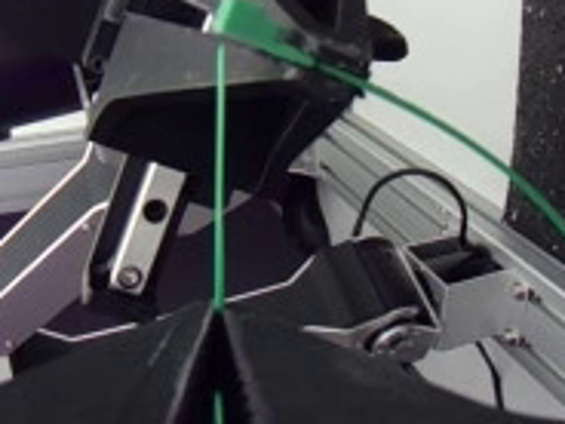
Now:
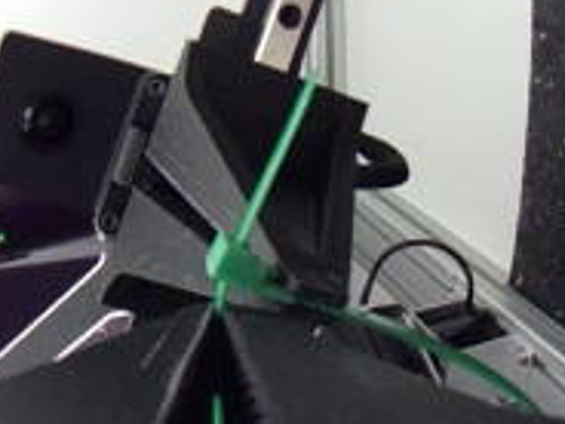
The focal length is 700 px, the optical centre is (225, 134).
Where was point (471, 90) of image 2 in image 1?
[463, 24]
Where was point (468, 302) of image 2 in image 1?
[462, 238]
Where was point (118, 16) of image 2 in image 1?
out of view
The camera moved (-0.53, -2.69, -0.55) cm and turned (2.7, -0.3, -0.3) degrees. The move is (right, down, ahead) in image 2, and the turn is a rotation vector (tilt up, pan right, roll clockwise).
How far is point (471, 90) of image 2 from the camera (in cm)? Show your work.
Same point in image 1: (463, 24)
Lens distortion: too large to triangulate
Depth by eye ≈ 56.0 cm
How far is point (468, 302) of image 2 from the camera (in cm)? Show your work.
Same point in image 1: (462, 238)
Lens distortion: too large to triangulate
Depth by eye ≈ 50.0 cm
